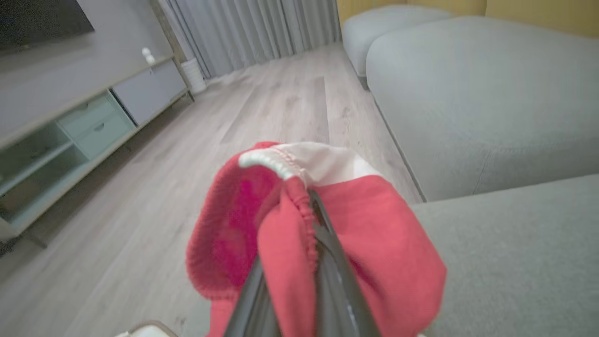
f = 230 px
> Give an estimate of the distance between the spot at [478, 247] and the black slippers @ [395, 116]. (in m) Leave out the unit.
not in the image
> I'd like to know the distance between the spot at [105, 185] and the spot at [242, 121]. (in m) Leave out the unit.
1.02
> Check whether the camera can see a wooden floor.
yes
